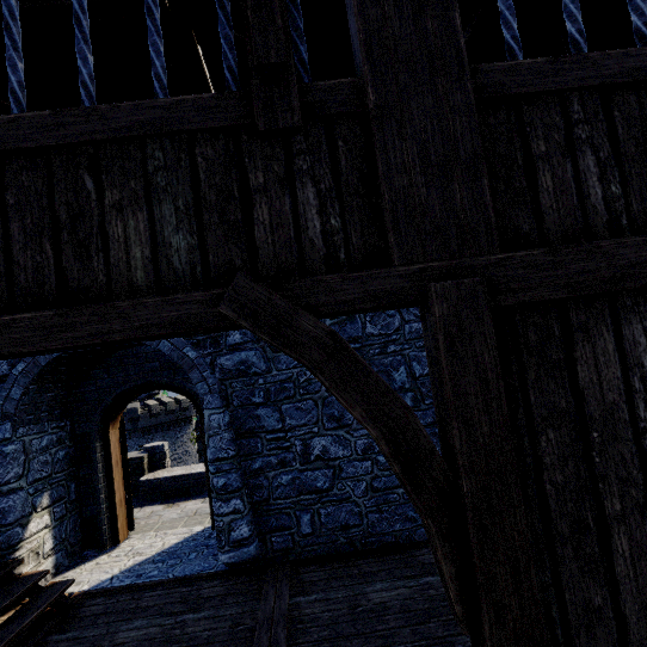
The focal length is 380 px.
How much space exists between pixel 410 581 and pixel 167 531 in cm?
487

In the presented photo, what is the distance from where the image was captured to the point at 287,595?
461 cm

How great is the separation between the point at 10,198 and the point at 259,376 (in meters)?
4.39

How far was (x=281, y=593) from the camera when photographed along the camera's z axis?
4653 millimetres

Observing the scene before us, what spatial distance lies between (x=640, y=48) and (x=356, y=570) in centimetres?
573

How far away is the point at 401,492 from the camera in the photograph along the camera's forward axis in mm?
5695

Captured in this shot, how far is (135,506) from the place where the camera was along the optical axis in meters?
9.11

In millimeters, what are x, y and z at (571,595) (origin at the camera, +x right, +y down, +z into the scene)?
(1027, 1132, 1569)

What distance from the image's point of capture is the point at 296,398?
579 cm

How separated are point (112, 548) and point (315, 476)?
167 inches

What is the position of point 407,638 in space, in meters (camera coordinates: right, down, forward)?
(0.84, 3.16, 3.71)

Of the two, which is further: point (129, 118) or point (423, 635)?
point (423, 635)

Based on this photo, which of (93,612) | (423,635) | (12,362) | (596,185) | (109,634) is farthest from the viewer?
(12,362)

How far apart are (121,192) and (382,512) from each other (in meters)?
5.53

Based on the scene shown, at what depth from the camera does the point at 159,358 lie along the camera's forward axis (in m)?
7.06

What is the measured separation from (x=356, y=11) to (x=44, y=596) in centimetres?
686

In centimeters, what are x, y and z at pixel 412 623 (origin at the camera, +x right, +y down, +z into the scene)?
(93, 318, 392)

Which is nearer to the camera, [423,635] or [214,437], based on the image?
[423,635]

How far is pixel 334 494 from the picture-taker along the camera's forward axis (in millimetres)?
5641

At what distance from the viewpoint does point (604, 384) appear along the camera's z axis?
1.69m

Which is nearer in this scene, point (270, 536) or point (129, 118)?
point (129, 118)

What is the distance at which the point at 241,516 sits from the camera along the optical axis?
17.4 feet

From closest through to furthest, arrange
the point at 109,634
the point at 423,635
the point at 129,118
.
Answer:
the point at 129,118, the point at 423,635, the point at 109,634
